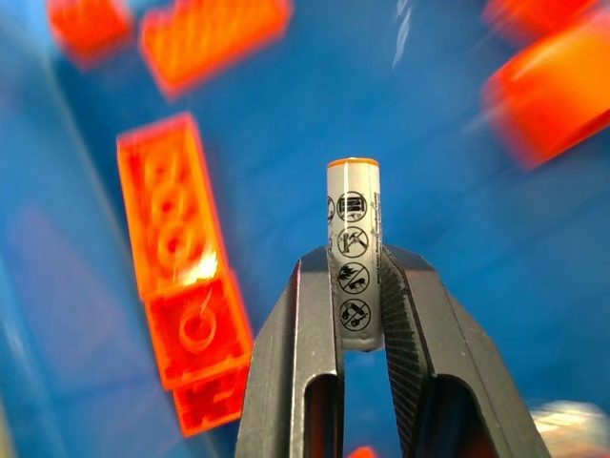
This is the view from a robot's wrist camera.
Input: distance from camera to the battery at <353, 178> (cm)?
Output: 9.7 cm.
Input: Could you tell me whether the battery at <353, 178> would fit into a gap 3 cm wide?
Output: Yes
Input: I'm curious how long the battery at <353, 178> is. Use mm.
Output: Somewhere around 49 mm.
